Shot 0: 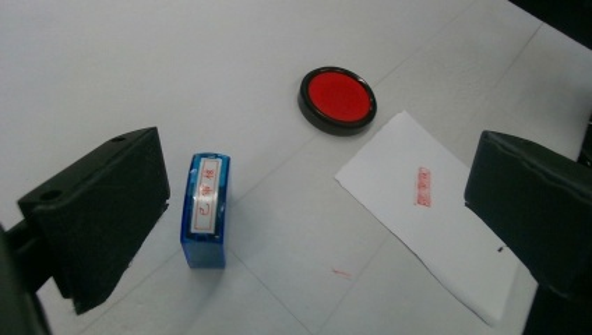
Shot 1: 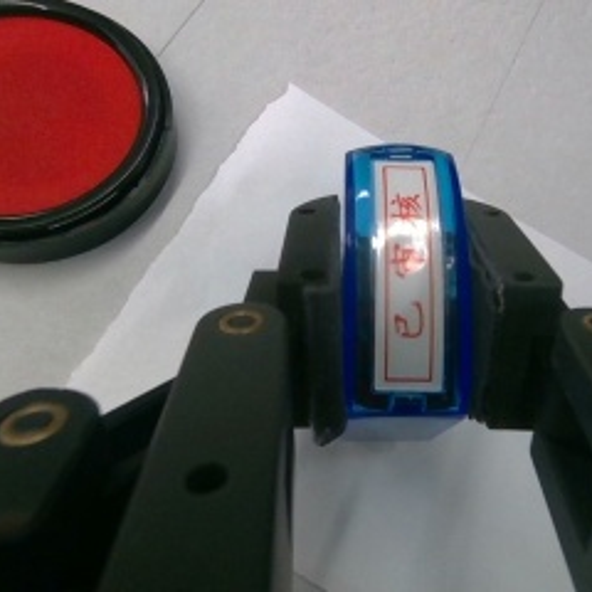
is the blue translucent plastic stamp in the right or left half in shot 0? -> left
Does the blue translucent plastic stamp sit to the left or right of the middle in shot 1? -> right
